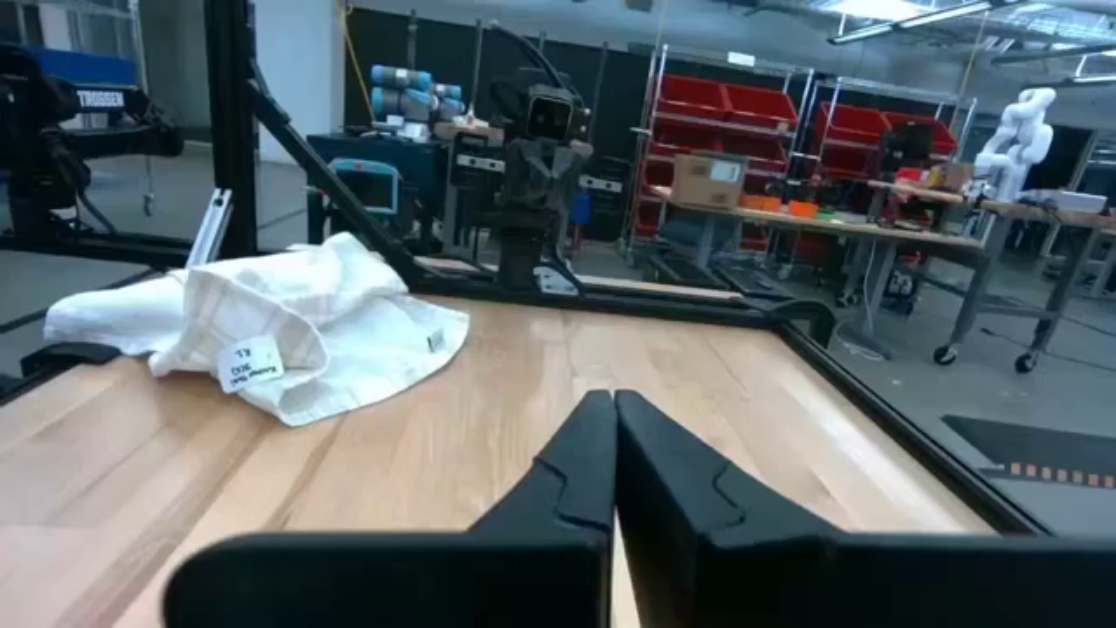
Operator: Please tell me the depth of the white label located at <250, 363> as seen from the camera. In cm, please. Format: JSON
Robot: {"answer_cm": 43.7}
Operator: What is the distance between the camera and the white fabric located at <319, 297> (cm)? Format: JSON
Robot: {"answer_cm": 51.1}
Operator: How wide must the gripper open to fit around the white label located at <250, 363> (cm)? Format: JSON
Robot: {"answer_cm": 4.8}
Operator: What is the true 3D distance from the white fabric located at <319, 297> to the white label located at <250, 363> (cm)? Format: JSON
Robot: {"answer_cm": 9.4}
